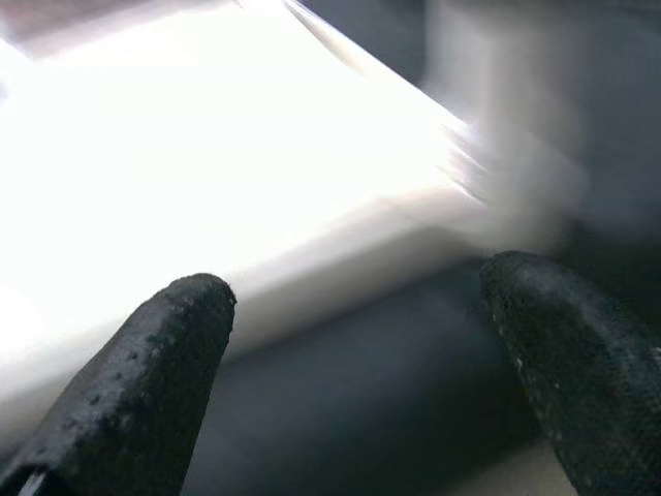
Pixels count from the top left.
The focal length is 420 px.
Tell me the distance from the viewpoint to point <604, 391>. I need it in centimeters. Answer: Somewhere near 6.3 cm.
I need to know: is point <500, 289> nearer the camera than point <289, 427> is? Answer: yes
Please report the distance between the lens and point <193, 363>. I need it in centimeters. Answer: It's roughly 7.6 cm from the lens.
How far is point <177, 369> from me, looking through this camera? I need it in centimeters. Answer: It's about 6.9 cm away.
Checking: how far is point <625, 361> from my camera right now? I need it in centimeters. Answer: Roughly 6.2 cm from the viewpoint.
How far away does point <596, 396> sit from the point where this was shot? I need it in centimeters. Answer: 6.5 cm from the camera.
